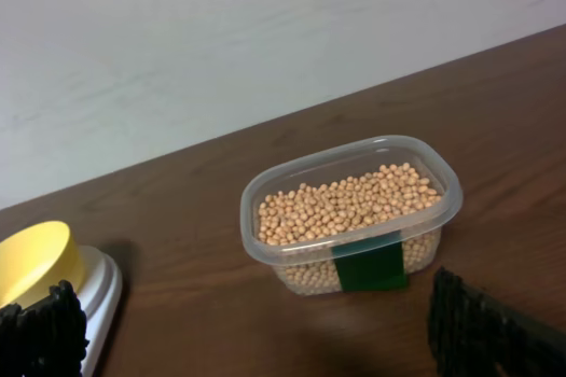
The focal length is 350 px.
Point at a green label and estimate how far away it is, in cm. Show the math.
Pixel: (372, 268)
Endpoints: (337, 272), (403, 259)
Apparent span = √((403 - 337)² + (272 - 259)²) = 67 px
Real span ≈ 4.6 cm
Distance from the camera = focal length · real span / apparent span = 350 · 4.6 / 67 = 24.0 cm
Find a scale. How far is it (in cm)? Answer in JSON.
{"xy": [98, 294], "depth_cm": 33.1}
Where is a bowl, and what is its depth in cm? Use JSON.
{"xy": [33, 260], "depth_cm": 36.8}
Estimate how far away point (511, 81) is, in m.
0.455
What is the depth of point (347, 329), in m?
0.255
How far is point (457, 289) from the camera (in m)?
0.081
